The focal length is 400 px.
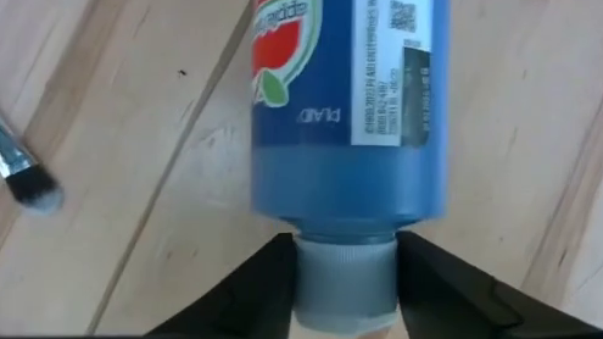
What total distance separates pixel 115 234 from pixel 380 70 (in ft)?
0.313

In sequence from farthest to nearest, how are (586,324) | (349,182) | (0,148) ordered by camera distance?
(0,148)
(349,182)
(586,324)

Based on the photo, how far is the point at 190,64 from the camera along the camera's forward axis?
0.419ft

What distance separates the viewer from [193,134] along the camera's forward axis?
127 millimetres

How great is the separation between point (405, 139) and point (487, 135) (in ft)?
0.206

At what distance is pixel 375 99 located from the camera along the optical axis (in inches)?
3.23

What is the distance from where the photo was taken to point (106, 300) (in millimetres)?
124

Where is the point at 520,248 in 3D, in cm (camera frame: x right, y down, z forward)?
(7.4, 2.7, 13.0)

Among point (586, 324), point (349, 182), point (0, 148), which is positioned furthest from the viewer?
point (0, 148)

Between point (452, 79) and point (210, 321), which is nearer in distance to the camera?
point (210, 321)

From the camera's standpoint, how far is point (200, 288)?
0.412 ft

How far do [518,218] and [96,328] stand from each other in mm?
142

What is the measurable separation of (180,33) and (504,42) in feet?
0.349

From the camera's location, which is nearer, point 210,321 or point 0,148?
point 210,321

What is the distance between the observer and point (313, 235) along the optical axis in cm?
9.2

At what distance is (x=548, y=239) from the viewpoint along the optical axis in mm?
131

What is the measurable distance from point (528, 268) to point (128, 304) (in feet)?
0.433

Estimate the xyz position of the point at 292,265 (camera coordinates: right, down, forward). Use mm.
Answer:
(-2, 22, 90)

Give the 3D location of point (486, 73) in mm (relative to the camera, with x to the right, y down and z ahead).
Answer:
(62, -32, 132)

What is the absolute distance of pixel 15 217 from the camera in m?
0.124

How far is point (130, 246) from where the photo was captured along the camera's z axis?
0.125 m

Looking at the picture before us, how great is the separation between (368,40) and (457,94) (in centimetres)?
6.2

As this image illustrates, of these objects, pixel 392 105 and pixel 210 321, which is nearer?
pixel 210 321
